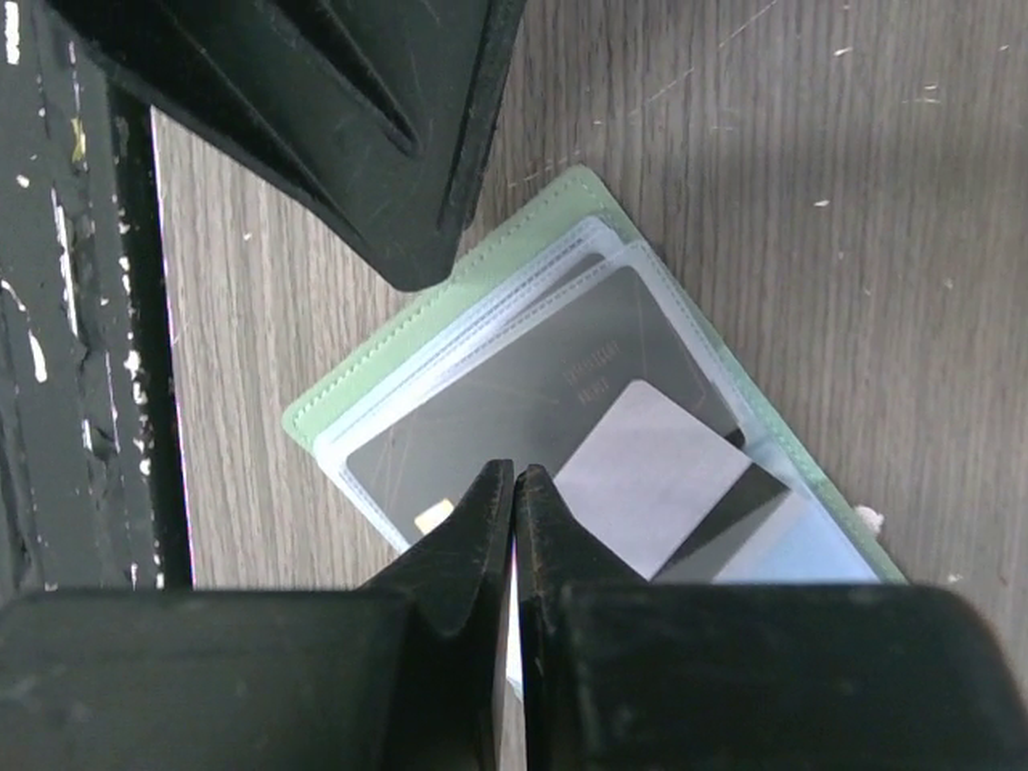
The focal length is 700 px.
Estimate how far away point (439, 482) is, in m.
0.172
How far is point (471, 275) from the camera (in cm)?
17.9
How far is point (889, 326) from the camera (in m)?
0.171
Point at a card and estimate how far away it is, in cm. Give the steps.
Location: (662, 489)
Edge pixels: (591, 433), (737, 549)
Apparent size = sqrt((737 - 591)**2 + (549 - 433)**2) = 186 px
Actual size ~ 4.7 cm
Depth = focal length * actual size / apparent size = 700 * 4.7 / 186 = 17.7 cm
